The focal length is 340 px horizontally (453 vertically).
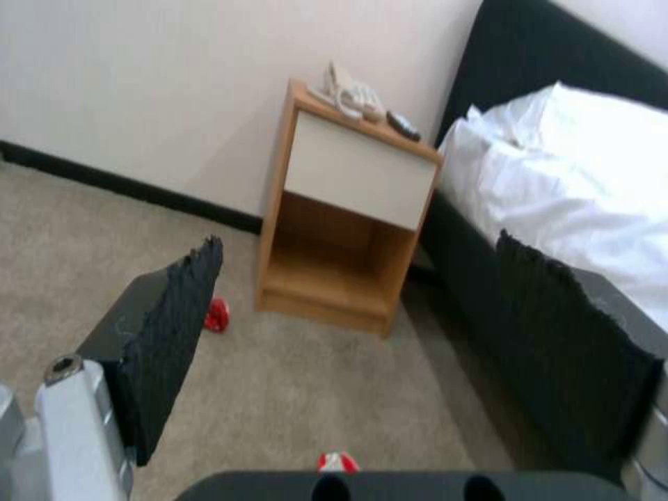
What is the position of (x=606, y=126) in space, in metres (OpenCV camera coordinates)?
(0.663, -0.227, 0.831)

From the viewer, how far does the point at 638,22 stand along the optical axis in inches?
45.84

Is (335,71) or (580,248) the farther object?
(335,71)

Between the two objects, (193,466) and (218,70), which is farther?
(218,70)

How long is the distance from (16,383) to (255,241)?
69.1 cm

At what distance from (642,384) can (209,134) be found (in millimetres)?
1157

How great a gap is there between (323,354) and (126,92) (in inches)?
32.41

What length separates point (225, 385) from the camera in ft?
2.331

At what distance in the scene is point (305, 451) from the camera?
0.666 meters

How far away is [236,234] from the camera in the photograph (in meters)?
1.166

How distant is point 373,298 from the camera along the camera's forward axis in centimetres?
103.2

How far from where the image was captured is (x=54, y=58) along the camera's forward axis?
0.943 m

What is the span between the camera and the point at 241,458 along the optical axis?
0.608 meters

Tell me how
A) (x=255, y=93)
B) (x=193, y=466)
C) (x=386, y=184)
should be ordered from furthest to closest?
(x=255, y=93), (x=386, y=184), (x=193, y=466)

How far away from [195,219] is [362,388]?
0.708 m

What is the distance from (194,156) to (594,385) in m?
1.176

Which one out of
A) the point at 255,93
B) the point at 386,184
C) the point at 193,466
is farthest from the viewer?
the point at 255,93

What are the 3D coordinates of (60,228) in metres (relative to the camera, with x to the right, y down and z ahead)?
(-0.727, -0.040, 0.879)

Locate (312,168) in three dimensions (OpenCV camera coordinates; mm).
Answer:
(-58, -142, 795)

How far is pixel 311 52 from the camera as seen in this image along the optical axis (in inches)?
40.83

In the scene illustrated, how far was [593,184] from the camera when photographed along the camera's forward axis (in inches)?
26.05

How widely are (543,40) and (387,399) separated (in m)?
0.938
